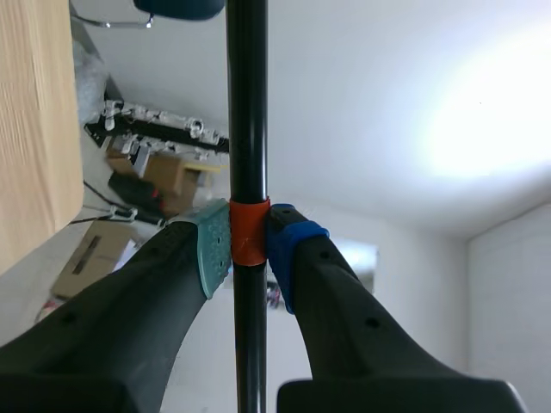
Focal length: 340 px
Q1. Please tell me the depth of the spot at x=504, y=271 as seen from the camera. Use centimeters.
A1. 203.0 cm.

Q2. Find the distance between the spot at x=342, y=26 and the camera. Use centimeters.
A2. 116.7 cm.

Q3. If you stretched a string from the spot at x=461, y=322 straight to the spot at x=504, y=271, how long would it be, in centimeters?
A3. 54.8 cm.

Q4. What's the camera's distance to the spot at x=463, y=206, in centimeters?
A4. 208.6 cm.

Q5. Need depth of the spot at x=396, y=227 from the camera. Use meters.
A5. 2.521 m.

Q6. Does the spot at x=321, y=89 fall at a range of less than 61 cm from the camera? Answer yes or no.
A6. No.

